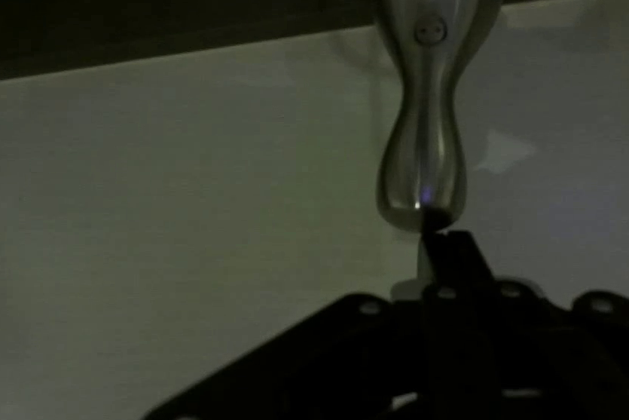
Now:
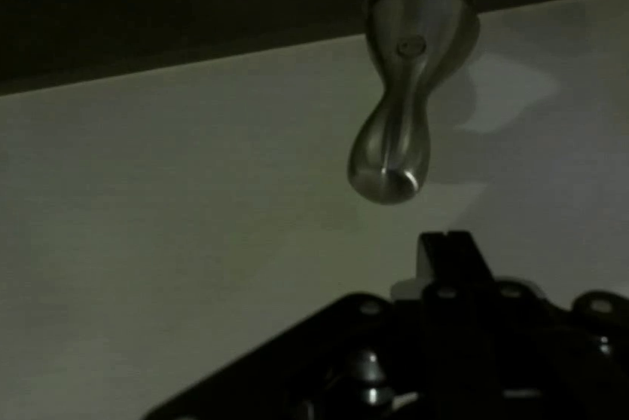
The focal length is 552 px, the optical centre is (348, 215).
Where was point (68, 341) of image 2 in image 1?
[13, 365]
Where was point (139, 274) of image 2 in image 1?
[100, 288]
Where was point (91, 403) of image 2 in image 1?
out of view
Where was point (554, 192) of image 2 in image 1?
[572, 202]
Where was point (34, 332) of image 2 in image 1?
out of view
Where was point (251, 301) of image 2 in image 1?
[227, 320]
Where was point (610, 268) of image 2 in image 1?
out of view
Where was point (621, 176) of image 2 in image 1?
out of view
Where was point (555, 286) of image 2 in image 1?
hidden
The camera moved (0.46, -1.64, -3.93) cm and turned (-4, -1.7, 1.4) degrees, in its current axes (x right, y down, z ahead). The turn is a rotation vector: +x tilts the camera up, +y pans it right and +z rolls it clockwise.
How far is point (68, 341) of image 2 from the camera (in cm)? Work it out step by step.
In image 1: (13, 365)
Lens distortion: small
Without the rotation = (13, 365) rotated by (4, 1.7, -1.4) degrees = (43, 330)
Disparity in x = 43 − 68 = -25 px
Pixels from centre = 43 − 348 = -305 px
Depth = (focal length × move right − pixels from centre × move ahead) ÷ disparity = (552 × 0.46 − (-305) × (-3.93)) ÷ (-25) = (253.92 − 1198.65) ÷ (-25) = -944.73 ÷ (-25) = 37.8 cm
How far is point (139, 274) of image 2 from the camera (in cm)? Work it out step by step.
In image 1: (100, 288)
Lens distortion: small
Without the rotation = (100, 288) rotated by (4, 1.7, -1.4) degrees = (122, 254)
Disparity in y = 254 − 274 = -20 px
Pixels from centre = 254 − 215 = 39 px
Depth = (focal length × move down − pixels from centre × move ahead) ÷ disparity = (552 × (-1.64) − 39 × (-3.93)) ÷ (-20) = (-905.28 − (-153.27)) ÷ (-20) = -752.01 ÷ (-20) = 37.6 cm
